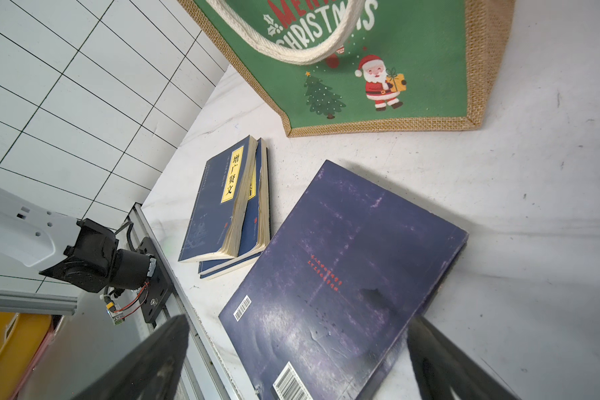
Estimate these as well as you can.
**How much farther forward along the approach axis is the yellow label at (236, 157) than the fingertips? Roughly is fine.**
Approximately 30 centimeters.

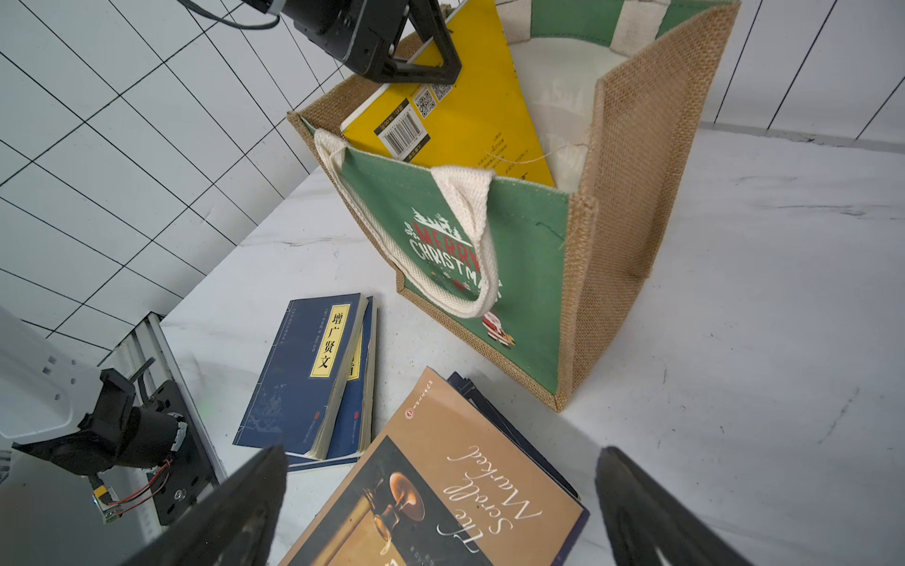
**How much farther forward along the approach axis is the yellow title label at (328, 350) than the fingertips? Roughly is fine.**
Approximately 25 centimeters.

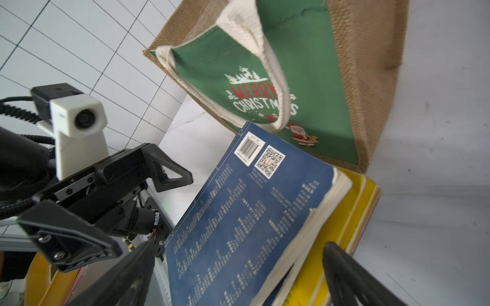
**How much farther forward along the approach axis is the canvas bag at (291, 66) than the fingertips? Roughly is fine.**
Approximately 11 centimeters.

